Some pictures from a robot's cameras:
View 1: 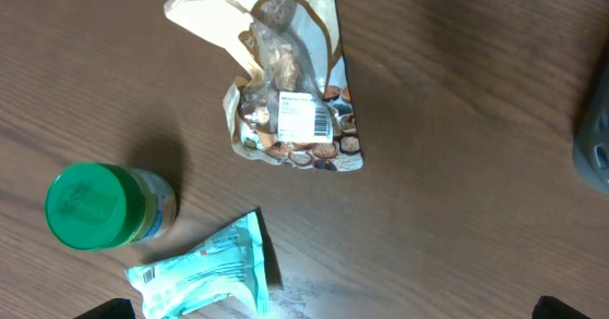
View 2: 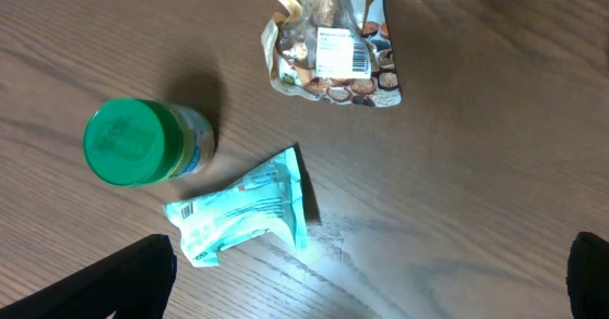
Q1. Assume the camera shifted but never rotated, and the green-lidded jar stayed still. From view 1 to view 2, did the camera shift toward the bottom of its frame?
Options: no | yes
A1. yes

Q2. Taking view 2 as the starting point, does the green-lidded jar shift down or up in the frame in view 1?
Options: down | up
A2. down

